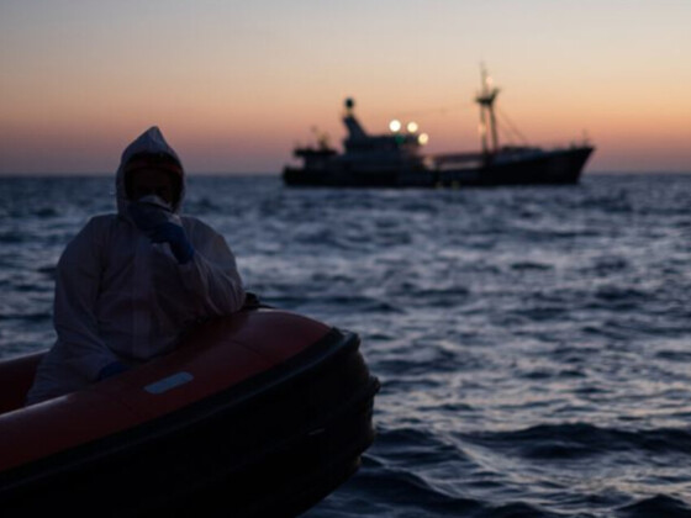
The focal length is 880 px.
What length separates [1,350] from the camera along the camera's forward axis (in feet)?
27.3

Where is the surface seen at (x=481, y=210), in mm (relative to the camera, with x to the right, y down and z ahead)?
(6476, -2316, 41993)

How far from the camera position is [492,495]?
4.67m

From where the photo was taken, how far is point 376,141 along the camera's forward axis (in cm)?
7640

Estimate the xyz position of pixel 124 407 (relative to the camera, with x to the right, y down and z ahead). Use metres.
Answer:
(-0.73, 0.49, 2.90)

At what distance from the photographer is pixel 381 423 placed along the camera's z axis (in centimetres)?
608

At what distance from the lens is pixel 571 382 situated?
23.4ft

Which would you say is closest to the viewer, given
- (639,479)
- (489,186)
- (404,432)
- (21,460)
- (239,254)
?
(21,460)

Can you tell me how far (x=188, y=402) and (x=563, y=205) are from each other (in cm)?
4503

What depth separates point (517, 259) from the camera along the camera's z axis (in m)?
18.6

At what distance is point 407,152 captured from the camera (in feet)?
248

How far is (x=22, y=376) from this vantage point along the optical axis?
3.89m

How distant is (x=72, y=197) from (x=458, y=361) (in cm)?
5951

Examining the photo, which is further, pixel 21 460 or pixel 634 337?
pixel 634 337

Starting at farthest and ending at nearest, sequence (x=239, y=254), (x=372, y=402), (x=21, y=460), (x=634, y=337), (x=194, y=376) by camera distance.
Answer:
(x=239, y=254) > (x=634, y=337) > (x=372, y=402) > (x=194, y=376) > (x=21, y=460)

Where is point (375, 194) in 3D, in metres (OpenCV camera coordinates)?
(2.38, -5.10, 69.46)

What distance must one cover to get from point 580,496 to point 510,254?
1542 cm

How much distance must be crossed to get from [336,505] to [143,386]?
74.9 inches

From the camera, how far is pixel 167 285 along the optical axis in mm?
3391

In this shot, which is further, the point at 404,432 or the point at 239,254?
the point at 239,254

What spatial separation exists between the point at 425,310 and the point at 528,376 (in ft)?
13.5

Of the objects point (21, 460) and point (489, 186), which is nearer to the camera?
point (21, 460)

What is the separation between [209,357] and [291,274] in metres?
12.7
